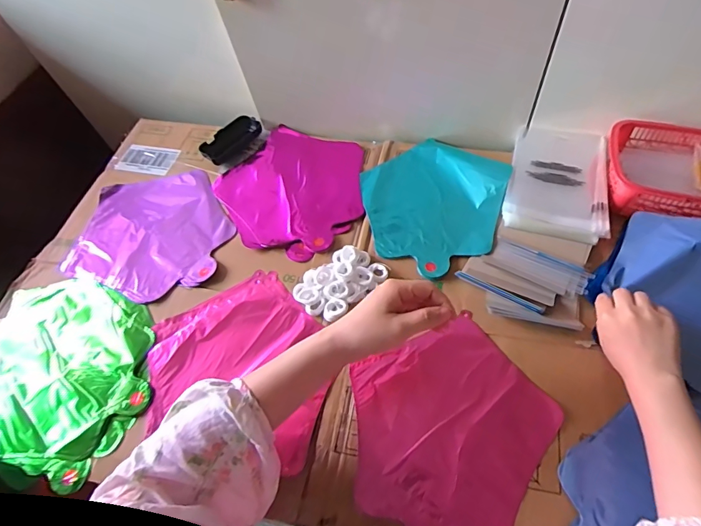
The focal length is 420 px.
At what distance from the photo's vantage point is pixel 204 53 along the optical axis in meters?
1.04

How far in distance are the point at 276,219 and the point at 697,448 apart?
57.1 centimetres

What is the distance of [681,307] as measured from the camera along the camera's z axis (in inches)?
21.65

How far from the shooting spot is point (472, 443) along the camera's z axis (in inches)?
18.31

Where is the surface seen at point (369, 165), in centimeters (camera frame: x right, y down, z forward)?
(3.3, -16.3, 70.4)

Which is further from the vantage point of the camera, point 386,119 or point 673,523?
point 386,119

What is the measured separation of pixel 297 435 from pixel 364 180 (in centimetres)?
39.4

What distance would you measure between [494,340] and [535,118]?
38.0 centimetres

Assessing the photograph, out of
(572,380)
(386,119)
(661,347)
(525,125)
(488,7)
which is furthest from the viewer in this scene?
(386,119)

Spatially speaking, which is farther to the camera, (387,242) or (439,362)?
(387,242)

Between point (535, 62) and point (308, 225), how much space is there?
41.1 centimetres

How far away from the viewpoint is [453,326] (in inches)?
20.94

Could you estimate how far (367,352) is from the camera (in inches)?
15.01

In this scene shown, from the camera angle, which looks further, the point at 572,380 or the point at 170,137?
the point at 170,137

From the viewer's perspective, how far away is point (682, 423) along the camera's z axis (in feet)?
1.24

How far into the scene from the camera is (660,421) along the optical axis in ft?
1.27

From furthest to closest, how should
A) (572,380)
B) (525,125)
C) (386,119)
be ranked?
(386,119) > (525,125) > (572,380)

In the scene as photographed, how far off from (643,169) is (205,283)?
28.69 inches

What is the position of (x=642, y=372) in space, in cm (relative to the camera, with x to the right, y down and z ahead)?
(30.4, 11.3, 41.4)

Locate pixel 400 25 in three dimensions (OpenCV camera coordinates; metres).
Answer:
(0.075, -0.353, 0.618)

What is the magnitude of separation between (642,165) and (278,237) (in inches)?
24.28

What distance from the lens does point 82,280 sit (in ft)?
2.08

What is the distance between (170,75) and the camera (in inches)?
40.46
